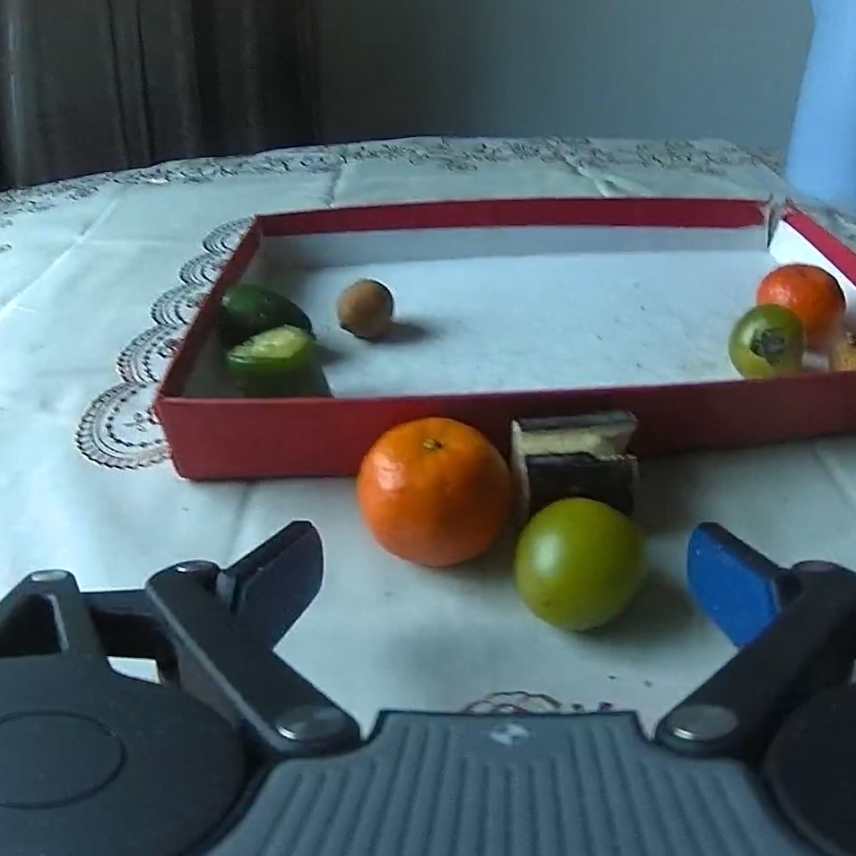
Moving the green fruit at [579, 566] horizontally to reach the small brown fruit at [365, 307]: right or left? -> left
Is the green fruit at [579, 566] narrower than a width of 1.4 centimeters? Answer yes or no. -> no
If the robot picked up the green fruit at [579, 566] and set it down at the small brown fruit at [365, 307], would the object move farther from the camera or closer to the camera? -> farther
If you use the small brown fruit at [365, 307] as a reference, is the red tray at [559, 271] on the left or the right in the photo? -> right
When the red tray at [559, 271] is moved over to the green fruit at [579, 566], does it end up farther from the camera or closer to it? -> closer
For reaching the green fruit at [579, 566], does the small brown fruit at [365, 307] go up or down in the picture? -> down
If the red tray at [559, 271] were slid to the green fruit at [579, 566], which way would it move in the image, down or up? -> down
